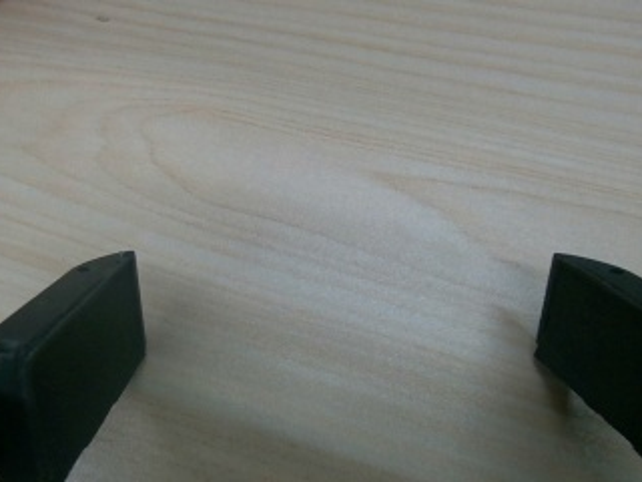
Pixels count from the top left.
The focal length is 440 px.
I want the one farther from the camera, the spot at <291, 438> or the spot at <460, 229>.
the spot at <460, 229>
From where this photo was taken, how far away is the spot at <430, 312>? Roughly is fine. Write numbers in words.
one hundred seven millimetres
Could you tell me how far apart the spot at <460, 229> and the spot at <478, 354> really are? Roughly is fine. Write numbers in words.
thirty-three millimetres
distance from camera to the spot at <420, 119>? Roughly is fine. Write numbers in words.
one hundred thirty-four millimetres
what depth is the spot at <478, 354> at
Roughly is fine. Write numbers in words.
one hundred three millimetres
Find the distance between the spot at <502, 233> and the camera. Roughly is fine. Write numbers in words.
one hundred seventeen millimetres
